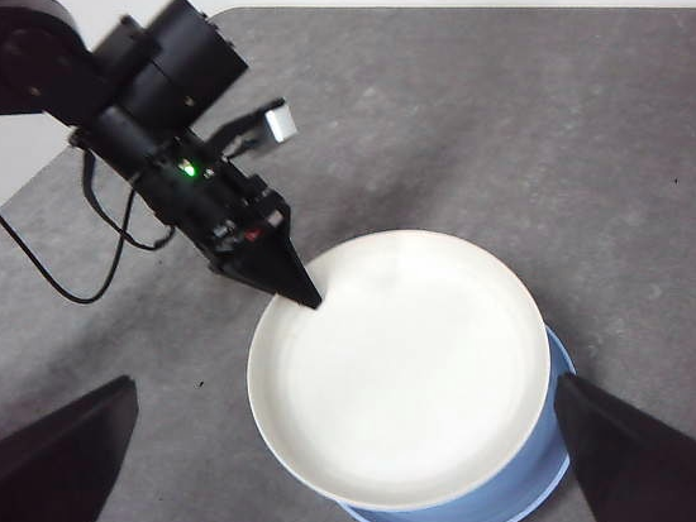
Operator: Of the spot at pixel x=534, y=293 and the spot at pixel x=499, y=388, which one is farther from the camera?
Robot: The spot at pixel x=534, y=293
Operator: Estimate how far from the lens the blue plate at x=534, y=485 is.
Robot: ~376 mm
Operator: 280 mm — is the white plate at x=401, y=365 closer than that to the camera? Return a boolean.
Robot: False
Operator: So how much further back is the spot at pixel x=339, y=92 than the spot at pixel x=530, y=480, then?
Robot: ~356 mm
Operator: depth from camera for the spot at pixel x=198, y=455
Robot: ~463 mm
